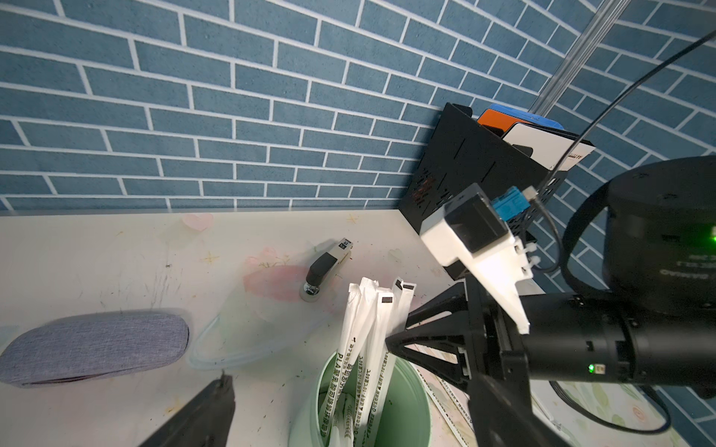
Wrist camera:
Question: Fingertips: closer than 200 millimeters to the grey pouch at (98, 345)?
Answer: No

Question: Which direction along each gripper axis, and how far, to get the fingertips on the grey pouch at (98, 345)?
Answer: Left by 282 millimeters, then down by 137 millimeters, then forward by 138 millimeters

